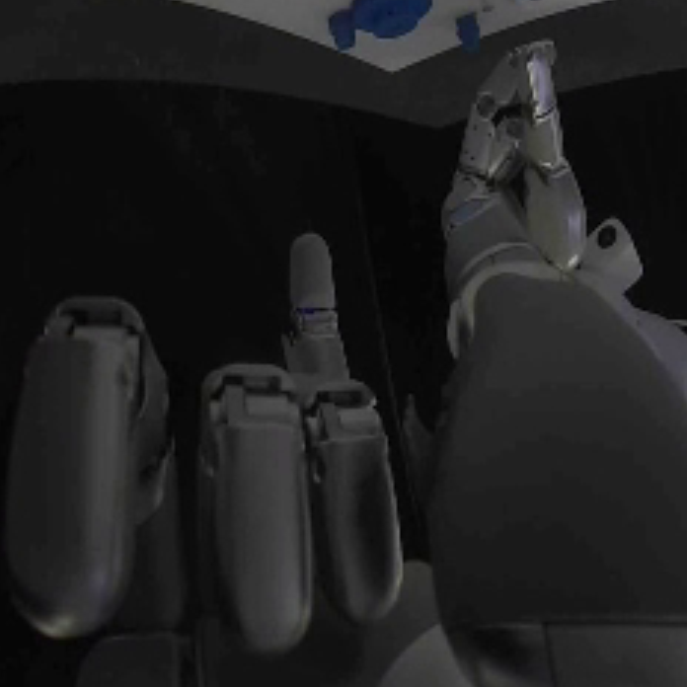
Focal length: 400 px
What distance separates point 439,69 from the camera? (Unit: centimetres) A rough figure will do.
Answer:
45 centimetres
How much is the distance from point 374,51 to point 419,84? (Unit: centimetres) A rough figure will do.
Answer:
16 centimetres
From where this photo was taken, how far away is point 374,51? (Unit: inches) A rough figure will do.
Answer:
14 inches
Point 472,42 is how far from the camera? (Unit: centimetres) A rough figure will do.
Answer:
31 centimetres
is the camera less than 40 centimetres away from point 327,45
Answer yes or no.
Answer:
Yes
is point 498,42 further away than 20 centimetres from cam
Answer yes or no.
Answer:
Yes
